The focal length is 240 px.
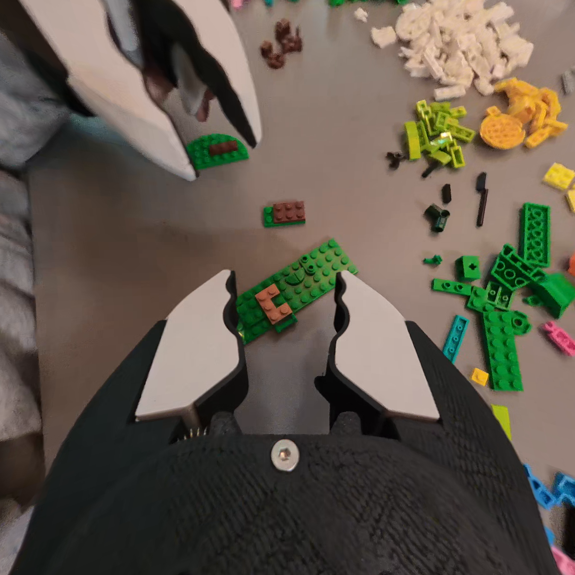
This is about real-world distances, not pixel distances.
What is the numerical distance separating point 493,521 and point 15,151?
0.36m

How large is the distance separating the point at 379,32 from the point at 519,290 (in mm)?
268

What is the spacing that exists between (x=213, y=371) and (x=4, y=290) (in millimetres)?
203

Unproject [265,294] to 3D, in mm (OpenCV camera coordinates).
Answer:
(-15, 5, 167)

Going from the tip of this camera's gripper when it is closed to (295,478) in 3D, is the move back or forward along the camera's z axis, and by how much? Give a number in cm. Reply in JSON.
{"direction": "back", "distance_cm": 9.8}

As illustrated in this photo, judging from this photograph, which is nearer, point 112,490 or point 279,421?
point 112,490

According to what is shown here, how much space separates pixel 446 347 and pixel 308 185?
0.16 m

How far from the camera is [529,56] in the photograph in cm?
21.4

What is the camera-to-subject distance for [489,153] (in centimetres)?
19.5

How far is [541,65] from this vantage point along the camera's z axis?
0.703 ft

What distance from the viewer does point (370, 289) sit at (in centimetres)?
10.9

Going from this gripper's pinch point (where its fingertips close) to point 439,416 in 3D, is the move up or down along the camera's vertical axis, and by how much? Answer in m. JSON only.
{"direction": "down", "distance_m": 0.041}

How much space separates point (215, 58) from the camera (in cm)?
11.0

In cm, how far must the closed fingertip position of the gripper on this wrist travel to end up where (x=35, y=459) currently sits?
20.6

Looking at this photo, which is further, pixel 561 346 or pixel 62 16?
pixel 561 346

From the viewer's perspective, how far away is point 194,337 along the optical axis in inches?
3.30

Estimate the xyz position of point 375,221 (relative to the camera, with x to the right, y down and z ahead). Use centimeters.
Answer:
(6.8, -5.1, 18.6)

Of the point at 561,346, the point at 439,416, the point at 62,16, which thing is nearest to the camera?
the point at 439,416

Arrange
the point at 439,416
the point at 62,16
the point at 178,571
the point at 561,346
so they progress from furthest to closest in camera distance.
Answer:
1. the point at 561,346
2. the point at 62,16
3. the point at 439,416
4. the point at 178,571

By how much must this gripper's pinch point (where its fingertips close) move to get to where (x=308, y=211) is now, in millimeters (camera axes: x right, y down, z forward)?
(18, -53, 48)

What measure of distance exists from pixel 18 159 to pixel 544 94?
450mm

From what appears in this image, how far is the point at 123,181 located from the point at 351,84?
22.6cm

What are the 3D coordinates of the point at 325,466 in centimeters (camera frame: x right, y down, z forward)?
(0.8, 3.6, 4.8)

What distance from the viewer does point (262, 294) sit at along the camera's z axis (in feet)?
0.55

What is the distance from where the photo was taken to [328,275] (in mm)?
174

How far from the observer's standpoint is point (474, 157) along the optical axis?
0.639 feet
